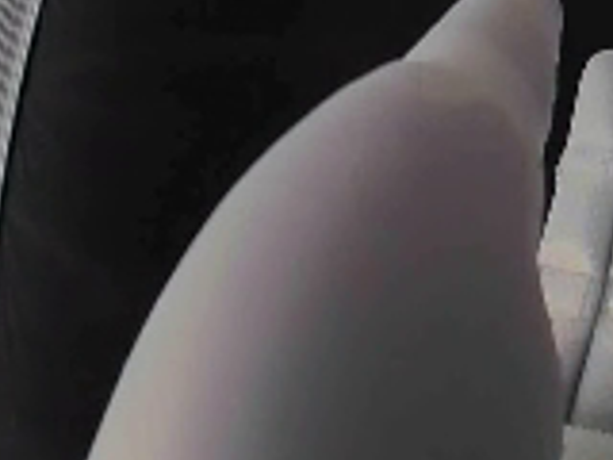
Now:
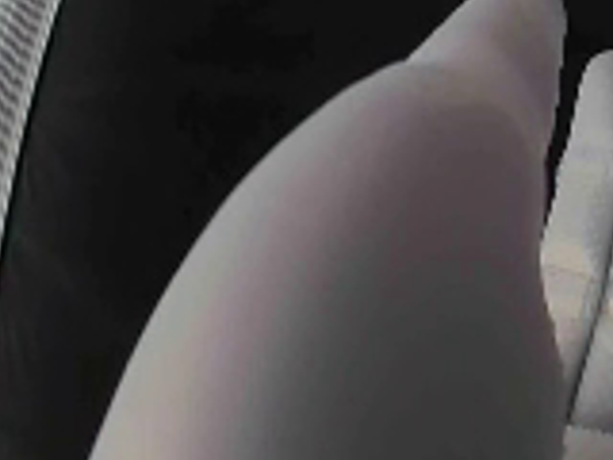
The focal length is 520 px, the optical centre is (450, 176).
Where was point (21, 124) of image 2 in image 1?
[13, 101]
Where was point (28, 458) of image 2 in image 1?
[30, 433]
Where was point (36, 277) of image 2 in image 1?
[32, 253]
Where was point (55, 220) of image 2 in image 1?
[50, 195]
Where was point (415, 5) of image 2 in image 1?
out of view
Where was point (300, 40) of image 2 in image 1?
[289, 1]
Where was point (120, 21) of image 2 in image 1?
out of view
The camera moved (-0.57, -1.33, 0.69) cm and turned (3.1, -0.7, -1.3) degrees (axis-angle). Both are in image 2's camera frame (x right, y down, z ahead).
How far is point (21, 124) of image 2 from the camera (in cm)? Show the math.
Match in image 1: (13, 101)
Lens distortion: too large to triangulate
Depth by eye ~ 115.7 cm
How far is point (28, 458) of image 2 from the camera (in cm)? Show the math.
Match in image 1: (30, 433)
Lens distortion: too large to triangulate
Depth by eye ~ 91.8 cm
